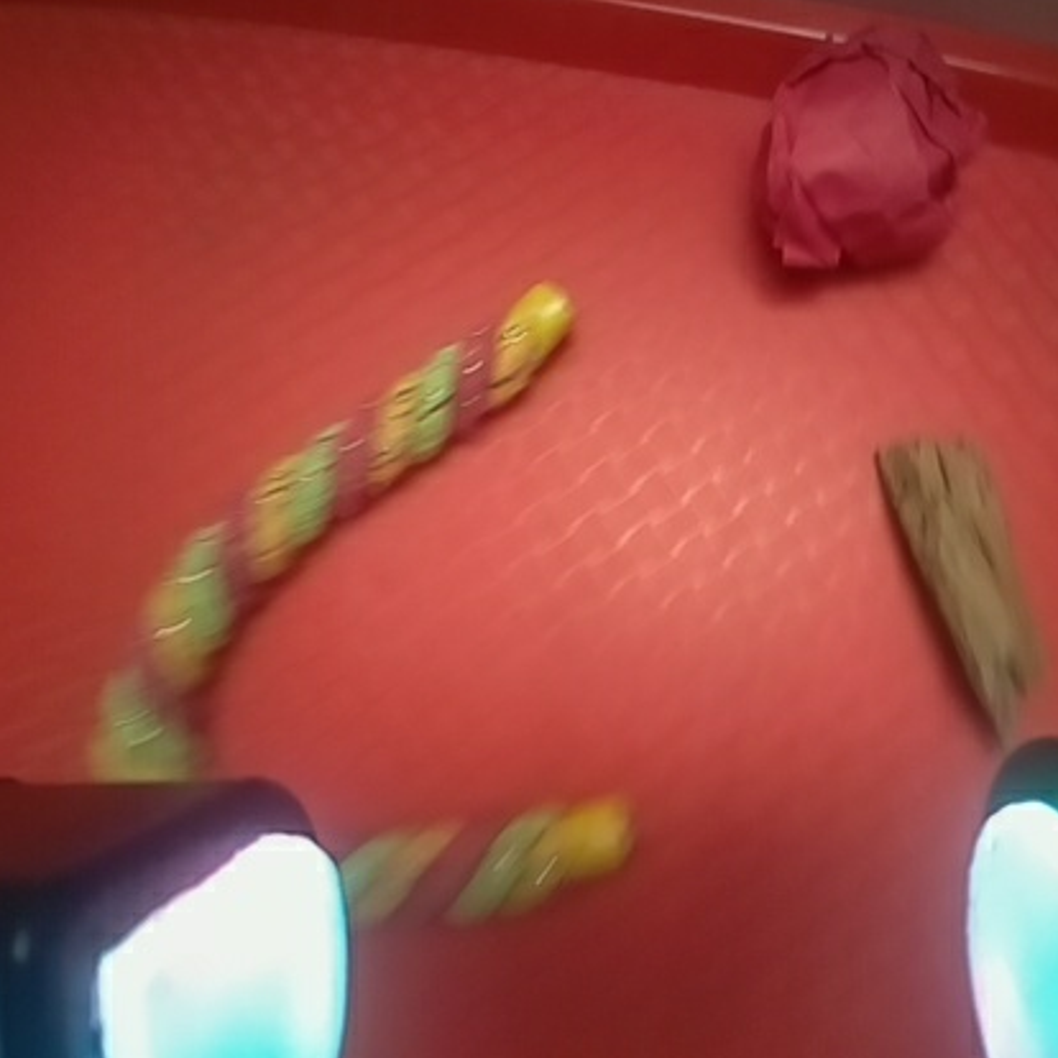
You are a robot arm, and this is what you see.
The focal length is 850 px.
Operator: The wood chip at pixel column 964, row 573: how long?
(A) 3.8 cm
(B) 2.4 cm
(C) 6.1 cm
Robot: (C)
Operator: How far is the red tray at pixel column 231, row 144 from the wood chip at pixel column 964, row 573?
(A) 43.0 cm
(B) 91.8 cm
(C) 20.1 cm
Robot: (C)
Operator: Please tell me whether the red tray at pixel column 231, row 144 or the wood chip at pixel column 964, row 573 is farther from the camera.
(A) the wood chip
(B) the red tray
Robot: (B)
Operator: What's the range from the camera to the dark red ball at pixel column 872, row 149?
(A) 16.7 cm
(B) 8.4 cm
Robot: (A)
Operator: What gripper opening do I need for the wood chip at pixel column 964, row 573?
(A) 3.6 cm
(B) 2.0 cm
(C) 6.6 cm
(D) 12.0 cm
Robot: (B)
